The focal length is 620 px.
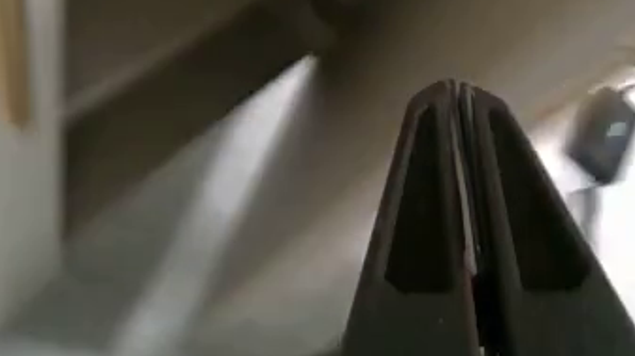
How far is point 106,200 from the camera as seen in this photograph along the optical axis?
2.153 ft

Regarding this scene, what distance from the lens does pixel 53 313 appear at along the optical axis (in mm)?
733

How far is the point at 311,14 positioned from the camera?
2.612 ft

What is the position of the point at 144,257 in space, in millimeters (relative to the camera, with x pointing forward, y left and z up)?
(787, 201, -93)

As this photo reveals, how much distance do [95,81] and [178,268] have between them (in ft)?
1.395

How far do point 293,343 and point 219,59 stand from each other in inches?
14.70

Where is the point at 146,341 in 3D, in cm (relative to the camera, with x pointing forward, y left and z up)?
(75.8, 19.0, -18.6)

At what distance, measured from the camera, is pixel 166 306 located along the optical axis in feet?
2.555

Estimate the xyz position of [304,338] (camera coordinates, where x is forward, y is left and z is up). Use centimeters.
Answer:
(83.7, 1.3, -20.9)

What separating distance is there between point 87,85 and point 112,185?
0.272 meters

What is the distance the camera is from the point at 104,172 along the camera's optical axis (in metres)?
0.665

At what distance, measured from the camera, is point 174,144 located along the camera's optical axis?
0.699 m

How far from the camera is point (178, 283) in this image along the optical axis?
792 millimetres

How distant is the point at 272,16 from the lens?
0.798 m

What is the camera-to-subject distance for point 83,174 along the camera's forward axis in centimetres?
65.6
